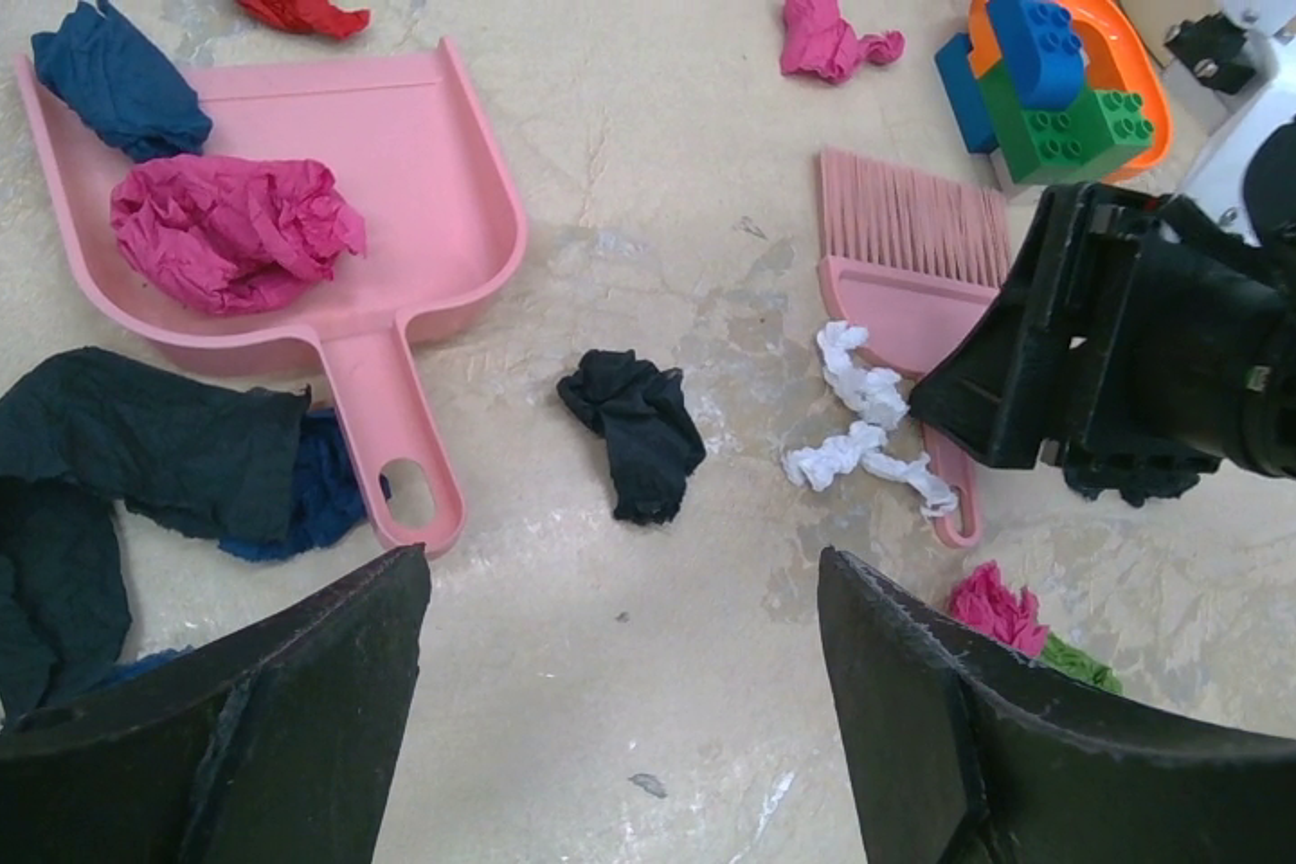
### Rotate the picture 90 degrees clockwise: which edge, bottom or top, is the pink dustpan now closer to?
top

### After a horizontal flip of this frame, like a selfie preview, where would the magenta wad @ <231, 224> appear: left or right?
right

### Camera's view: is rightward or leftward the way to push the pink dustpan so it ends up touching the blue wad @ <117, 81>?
leftward

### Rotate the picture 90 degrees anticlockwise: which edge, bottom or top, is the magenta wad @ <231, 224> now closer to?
bottom

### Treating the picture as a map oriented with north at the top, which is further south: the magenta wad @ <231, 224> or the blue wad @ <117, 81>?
the magenta wad

